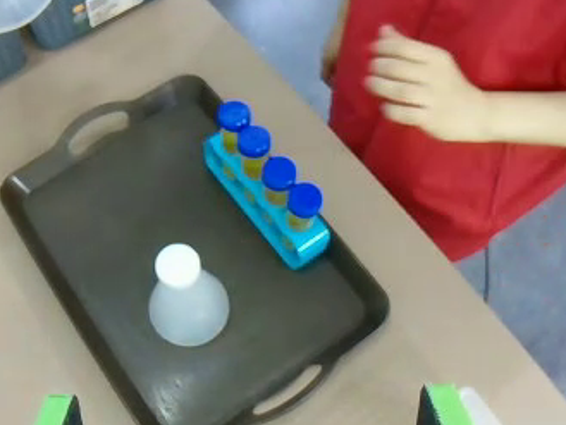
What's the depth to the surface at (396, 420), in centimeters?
62.0
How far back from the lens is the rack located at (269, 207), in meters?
0.649
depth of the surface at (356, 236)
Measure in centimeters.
70.7
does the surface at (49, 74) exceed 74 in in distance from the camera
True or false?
false
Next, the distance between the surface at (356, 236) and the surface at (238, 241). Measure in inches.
5.3
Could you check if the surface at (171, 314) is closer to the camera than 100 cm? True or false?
true
